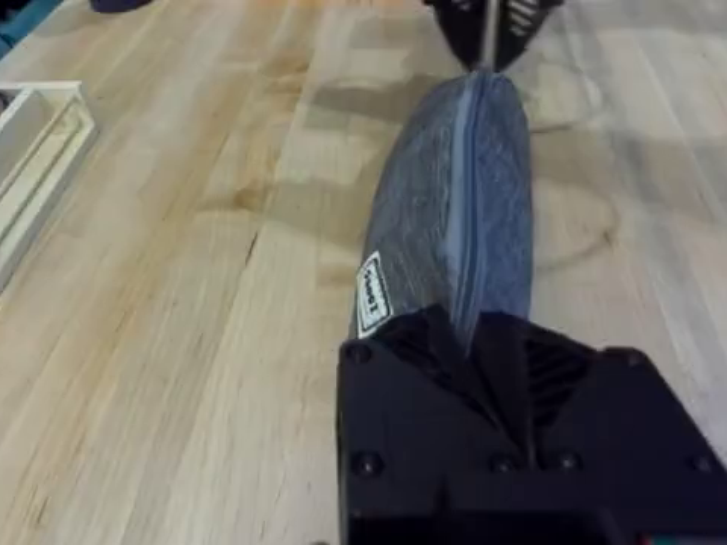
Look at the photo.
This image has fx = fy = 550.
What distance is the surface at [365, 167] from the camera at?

0.386 m, roughly.

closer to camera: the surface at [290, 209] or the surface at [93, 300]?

the surface at [93, 300]

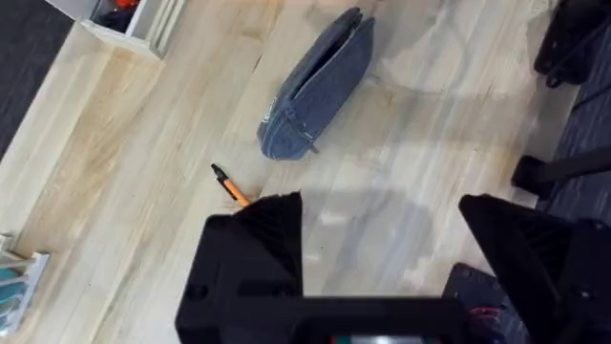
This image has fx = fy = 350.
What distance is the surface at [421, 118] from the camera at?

0.507 m, roughly.

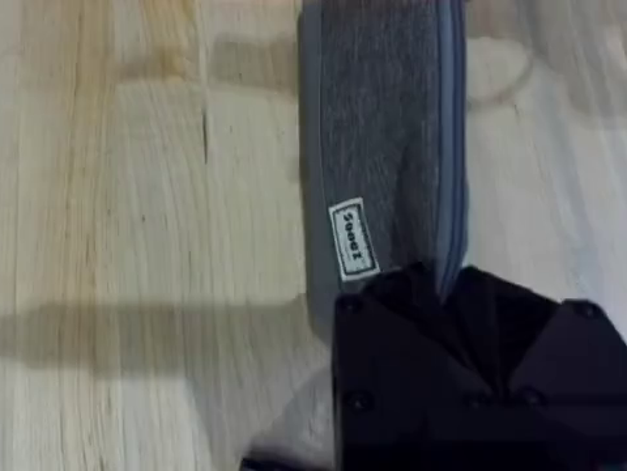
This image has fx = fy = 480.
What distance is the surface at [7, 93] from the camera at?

0.246 m, roughly.

